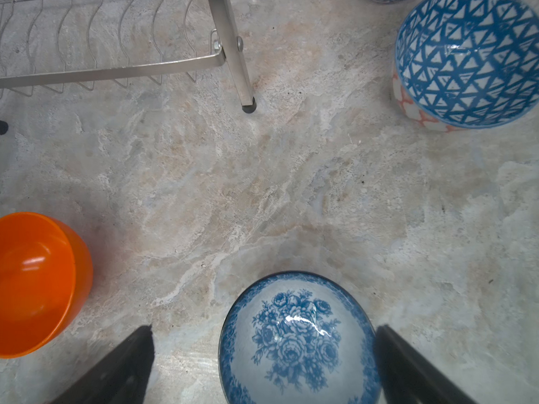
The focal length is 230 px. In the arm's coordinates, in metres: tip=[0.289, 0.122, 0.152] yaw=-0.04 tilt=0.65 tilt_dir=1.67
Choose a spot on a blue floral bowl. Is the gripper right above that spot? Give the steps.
Blue floral bowl: pixel (296, 356)
Spot straight below the gripper: (274, 291)
Error right in the image ≈ 0.018 m
Error up in the image ≈ -0.056 m
Image right, in the arm's axes = (cos(yaw), sin(yaw)) = (cos(-0.04), sin(-0.04)) = (0.999, -0.040)
Image up, in the arm's axes = (-sin(yaw), cos(yaw)) = (0.040, 0.999)
Move = error right * image right + error up * image up = 0.018 * (0.999, -0.040) + (-0.056) * (0.040, 0.999) = (0.016, -0.057) m
Target = tip + move = (0.289, 0.122) + (0.016, -0.057) = (0.305, 0.065) m
Distance to move = sqrt(0.016^2 + (-0.057)^2) = 0.059 m
Lined up (within 0.02 m)? 0.059 >= 0.02, so no
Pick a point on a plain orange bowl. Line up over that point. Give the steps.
Plain orange bowl: pixel (30, 258)
Spot straight below the gripper: (274, 291)
Error right in the image ≈ -0.253 m
Error up in the image ≈ 0.026 m
Image right, in the arm's axes = (cos(yaw), sin(yaw)) = (cos(-0.04), sin(-0.04)) = (0.999, -0.040)
Image up, in the arm's axes = (-sin(yaw), cos(yaw)) = (0.040, 0.999)
Move = error right * image right + error up * image up = -0.253 * (0.999, -0.040) + 0.026 * (0.040, 0.999) = (-0.252, 0.036) m
Target = tip + move = (0.289, 0.122) + (-0.252, 0.036) = (0.037, 0.158) m
Distance to move = sqrt((-0.252)^2 + 0.036^2) = 0.255 m
Lined up to begin with (within 0.02 m)? 0.255 >= 0.02, so no
